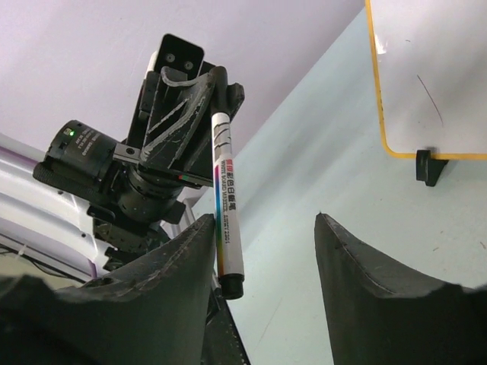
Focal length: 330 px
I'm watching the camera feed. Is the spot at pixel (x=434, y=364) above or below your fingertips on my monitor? below
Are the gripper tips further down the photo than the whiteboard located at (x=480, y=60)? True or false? true
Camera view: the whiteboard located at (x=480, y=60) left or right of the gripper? right
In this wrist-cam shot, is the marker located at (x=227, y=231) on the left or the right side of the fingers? left
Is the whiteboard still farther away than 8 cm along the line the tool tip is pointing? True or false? true
